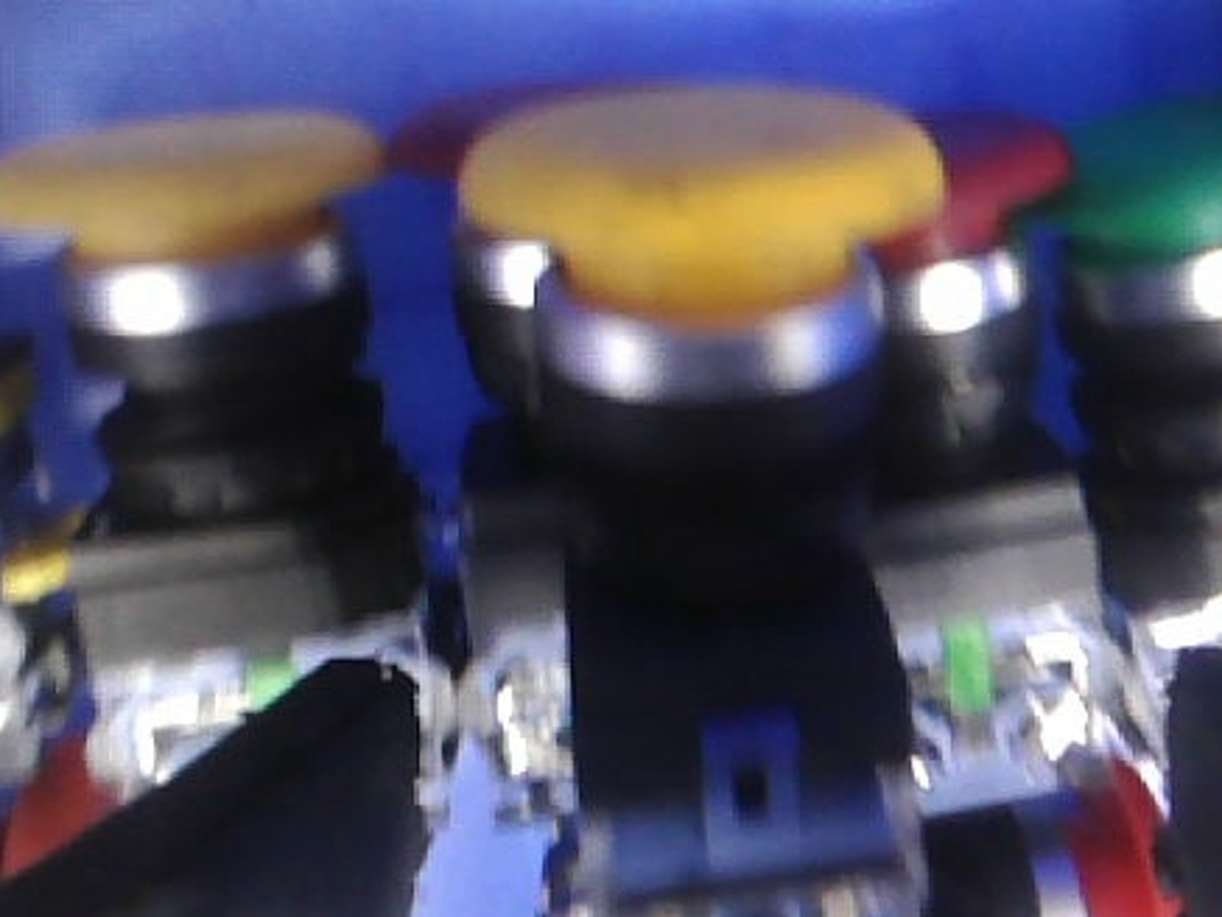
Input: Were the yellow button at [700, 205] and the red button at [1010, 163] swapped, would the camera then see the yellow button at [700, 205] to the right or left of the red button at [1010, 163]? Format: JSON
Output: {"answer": "right"}
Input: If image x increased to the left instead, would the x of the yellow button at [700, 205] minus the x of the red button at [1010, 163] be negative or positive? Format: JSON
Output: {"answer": "positive"}
